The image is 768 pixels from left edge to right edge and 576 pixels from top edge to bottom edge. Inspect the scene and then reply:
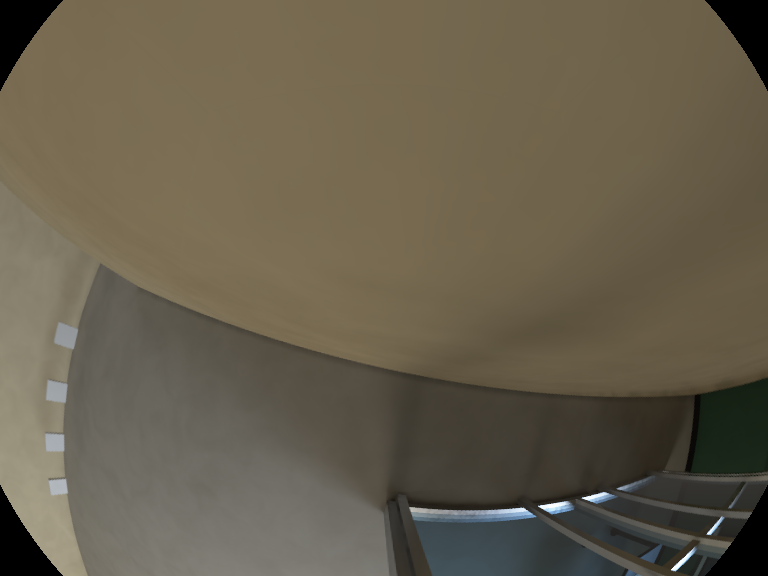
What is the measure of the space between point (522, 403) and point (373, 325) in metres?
1.587

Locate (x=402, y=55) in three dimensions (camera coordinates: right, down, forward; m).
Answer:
(0.008, -0.096, 0.077)

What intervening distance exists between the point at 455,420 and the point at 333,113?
1736mm

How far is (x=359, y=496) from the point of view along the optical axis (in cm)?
127.7

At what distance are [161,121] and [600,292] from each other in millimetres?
414

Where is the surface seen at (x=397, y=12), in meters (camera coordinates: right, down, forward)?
(0.005, -0.104, 0.058)

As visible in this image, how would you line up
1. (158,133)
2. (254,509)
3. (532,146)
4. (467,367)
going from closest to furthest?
(532,146) → (158,133) → (467,367) → (254,509)

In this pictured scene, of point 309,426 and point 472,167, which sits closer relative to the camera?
point 472,167

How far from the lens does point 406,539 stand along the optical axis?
76.4 centimetres

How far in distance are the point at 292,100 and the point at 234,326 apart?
1.889 m

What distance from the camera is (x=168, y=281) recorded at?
755 millimetres

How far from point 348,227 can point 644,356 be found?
658 millimetres

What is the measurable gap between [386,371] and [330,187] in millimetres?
1545

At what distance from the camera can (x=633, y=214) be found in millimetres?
107

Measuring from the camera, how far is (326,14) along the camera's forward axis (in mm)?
61

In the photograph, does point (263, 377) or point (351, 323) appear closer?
point (351, 323)

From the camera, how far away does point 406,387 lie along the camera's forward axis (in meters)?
1.559

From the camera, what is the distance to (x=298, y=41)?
0.239 ft

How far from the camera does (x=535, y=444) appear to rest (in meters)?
1.407

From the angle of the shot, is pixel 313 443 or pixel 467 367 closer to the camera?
pixel 467 367

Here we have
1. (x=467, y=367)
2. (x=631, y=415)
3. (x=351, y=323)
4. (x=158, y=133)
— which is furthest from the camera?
(x=631, y=415)

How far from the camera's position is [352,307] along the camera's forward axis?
17.18 inches

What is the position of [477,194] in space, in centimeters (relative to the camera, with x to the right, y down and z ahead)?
(5.7, -5.7, 14.4)
